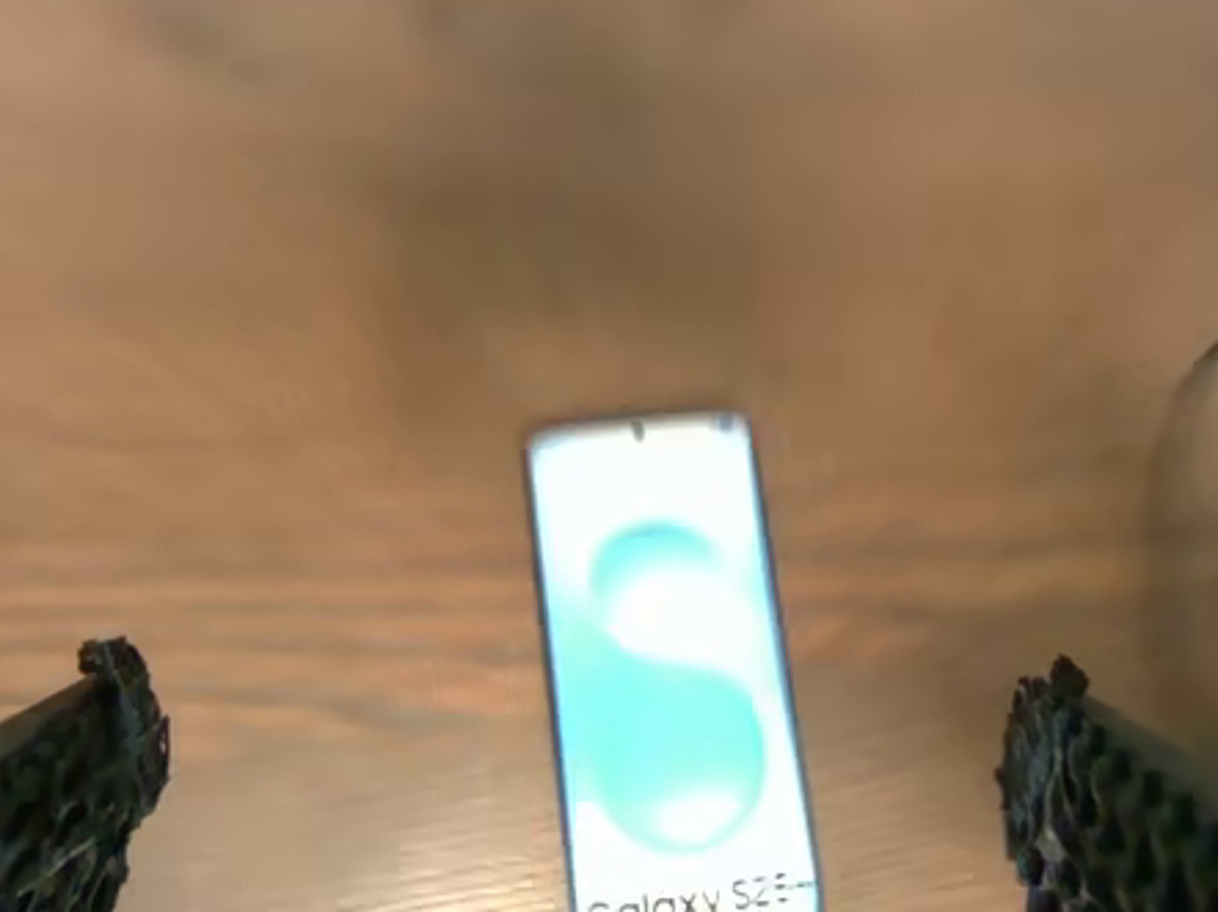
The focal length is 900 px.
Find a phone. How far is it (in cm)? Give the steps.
Location: (690, 833)
Endpoints: (551, 682), (783, 657)
Size in the image = √((783 - 551)² + (682 - 657)²) = 233 px
Actual size ≈ 7.2 cm
Depth = focal length × actual size / size in the image = 900 × 7.2 / 233 = 27.8 cm
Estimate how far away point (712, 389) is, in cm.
29.7
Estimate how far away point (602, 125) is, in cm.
31.0
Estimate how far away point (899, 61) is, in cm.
33.0
